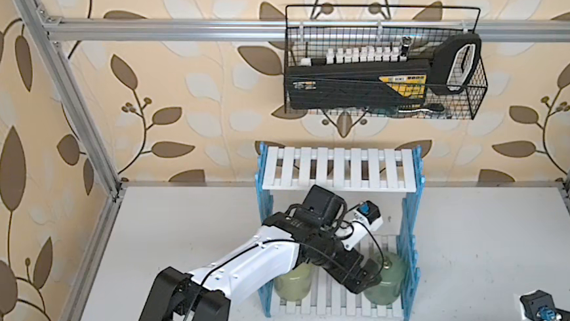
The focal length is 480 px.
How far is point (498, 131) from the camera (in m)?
1.13
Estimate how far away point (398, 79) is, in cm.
82.5
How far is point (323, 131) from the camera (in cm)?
113.9
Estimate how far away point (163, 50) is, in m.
0.99
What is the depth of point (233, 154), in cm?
119.6
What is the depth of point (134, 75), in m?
1.03
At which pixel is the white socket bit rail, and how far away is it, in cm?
(334, 56), 84.5 cm
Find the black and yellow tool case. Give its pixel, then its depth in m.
(452, 69), 0.884 m
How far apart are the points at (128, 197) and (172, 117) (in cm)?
25.9
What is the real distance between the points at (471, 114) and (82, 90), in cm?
82.6
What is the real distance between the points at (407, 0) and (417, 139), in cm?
34.2
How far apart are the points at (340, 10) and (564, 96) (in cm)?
53.6
